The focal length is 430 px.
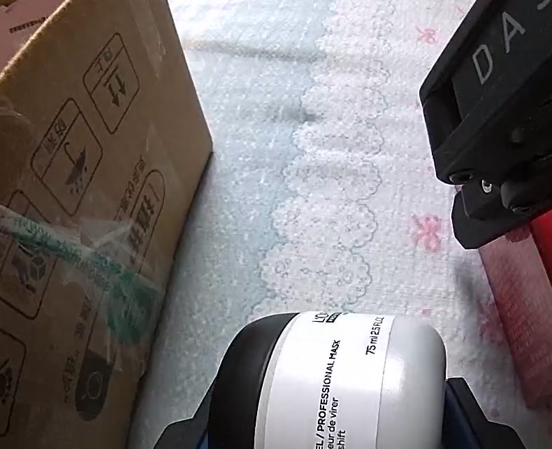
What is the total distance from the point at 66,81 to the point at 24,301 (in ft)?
0.164

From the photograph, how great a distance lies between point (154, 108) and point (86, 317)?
0.067 m

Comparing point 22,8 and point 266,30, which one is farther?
point 266,30

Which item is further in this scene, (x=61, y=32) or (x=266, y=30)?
(x=266, y=30)

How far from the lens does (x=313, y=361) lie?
0.079 metres

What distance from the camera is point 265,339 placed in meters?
0.088

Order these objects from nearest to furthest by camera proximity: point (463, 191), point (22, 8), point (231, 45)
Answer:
point (463, 191) → point (22, 8) → point (231, 45)

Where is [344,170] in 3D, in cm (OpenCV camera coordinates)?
(2.5, -2.1, 16.2)

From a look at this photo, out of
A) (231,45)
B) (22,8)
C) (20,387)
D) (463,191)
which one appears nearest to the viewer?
(20,387)

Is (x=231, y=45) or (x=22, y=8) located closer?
(x=22, y=8)

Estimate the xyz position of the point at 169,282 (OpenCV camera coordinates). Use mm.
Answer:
(-39, 20, 152)

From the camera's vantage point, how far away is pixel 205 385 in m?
0.128

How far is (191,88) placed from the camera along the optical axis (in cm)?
15.6

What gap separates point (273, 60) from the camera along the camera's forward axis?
20.5 centimetres

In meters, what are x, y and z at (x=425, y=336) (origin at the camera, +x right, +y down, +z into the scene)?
(0.031, 0.023, 0.083)

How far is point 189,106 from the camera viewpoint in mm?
155

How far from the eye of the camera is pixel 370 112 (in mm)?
176

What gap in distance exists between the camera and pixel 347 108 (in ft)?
0.587

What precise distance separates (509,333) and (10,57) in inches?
8.43

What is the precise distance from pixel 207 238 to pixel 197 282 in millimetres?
17

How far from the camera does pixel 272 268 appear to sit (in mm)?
145

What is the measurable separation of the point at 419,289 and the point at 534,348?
0.043 m
